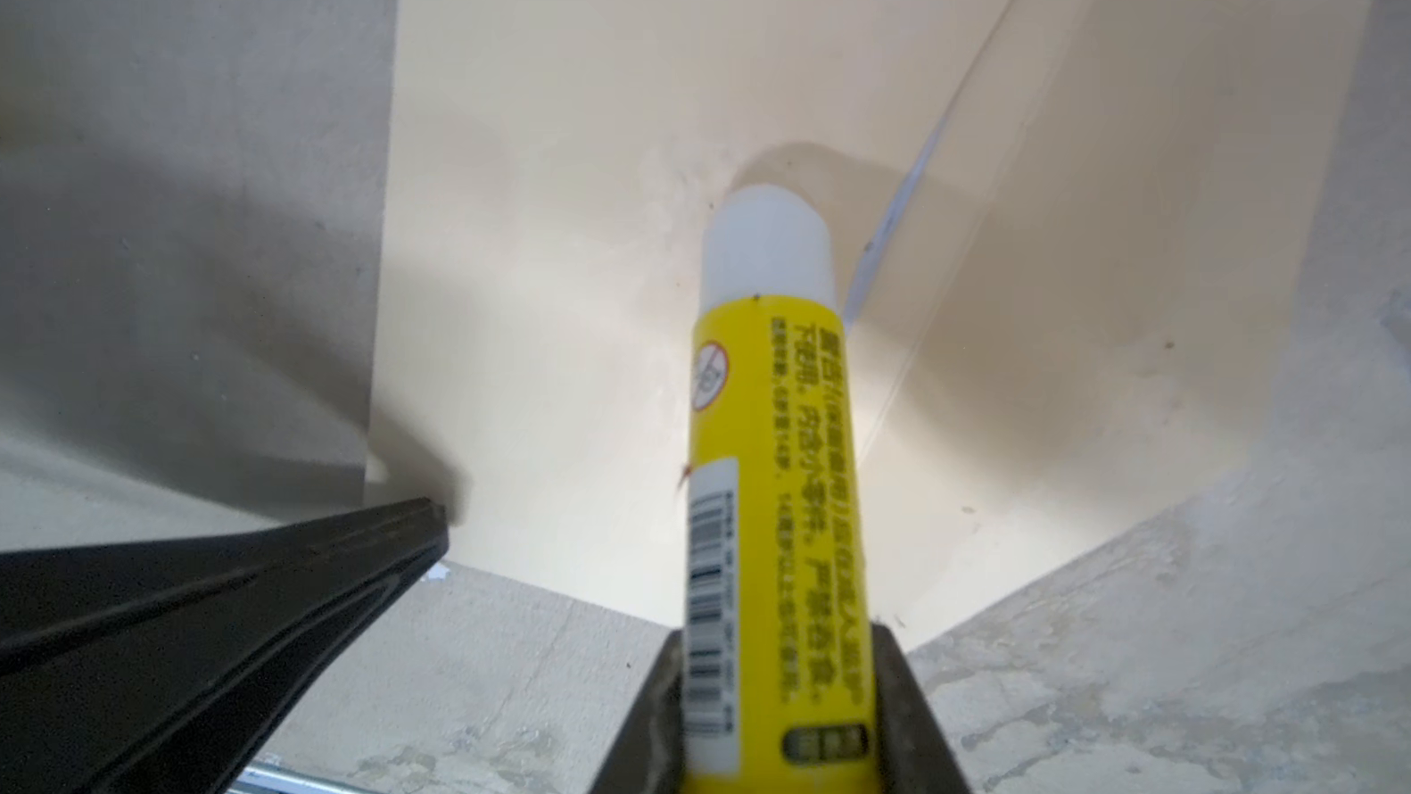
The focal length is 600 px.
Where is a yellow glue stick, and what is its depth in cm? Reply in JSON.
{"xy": [782, 780], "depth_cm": 6.4}
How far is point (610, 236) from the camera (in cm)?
12.0
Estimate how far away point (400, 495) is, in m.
0.151
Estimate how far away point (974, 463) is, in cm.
13.8
